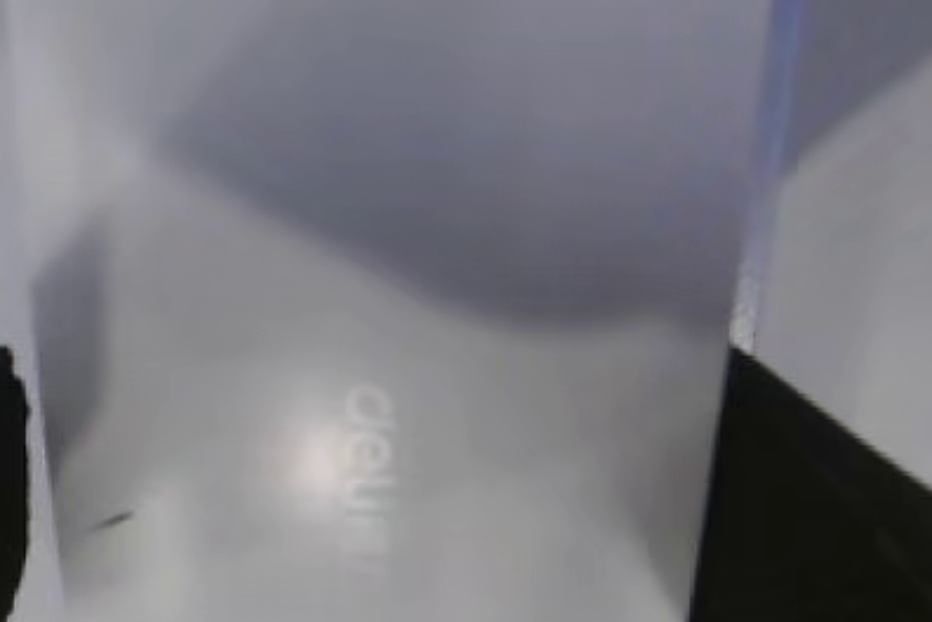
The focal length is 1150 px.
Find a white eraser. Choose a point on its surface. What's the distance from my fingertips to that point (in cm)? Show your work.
Where the fingertips would meet: pixel (340, 418), depth ≈ 12.1 cm
White eraser: pixel (382, 241), depth ≈ 9.7 cm
Forward = object depth - fingertip depth = 9.7 - 12.1 = -2.4 cm
Right of the fingertips ≈ 0.4 cm
Down from the fingertips ≈ -2.0 cm
Straight-line distance = √(forward² + right² + down²) = √((-2.4)² + 0.4² + (-2.0)²) = 3.1 cm
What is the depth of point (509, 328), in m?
0.099
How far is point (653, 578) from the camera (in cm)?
10.9
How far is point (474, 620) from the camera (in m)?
0.112
